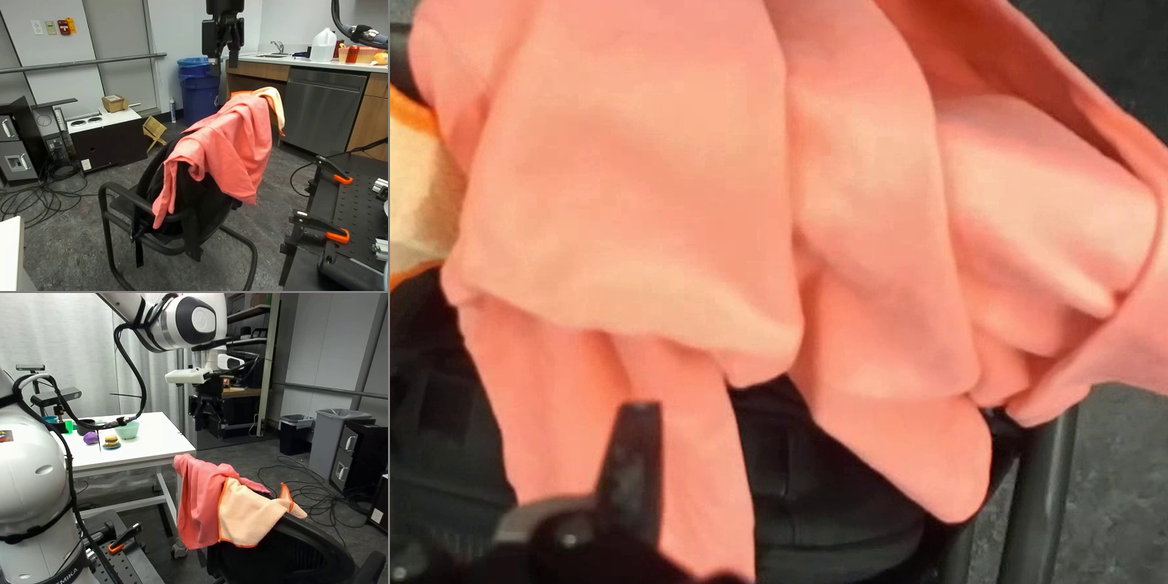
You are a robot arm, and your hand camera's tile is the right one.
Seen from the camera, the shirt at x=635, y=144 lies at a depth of 22 centimeters.
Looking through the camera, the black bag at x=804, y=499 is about 41 centimeters away.
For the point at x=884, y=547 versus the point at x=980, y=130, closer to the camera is the point at x=980, y=130.
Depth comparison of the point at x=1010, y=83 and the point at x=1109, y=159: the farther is the point at x=1010, y=83.
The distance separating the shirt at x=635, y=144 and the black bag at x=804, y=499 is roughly 23 centimeters.
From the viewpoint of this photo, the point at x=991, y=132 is 24 centimeters away.
